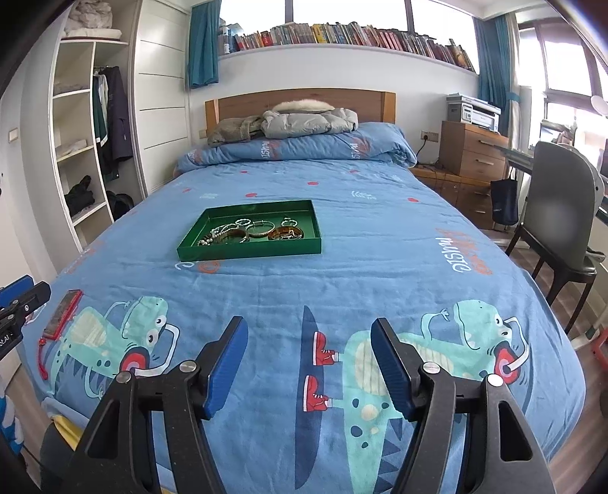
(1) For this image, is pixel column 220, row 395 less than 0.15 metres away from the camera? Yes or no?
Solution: Yes.
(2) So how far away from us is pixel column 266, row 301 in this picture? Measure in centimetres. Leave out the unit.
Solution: 35.1
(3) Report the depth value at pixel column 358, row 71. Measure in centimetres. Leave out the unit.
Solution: 138.8
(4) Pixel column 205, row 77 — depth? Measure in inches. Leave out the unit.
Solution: 53.4
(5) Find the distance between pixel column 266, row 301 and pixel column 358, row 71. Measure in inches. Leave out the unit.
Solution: 75.8
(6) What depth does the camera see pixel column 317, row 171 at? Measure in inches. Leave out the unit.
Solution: 41.8
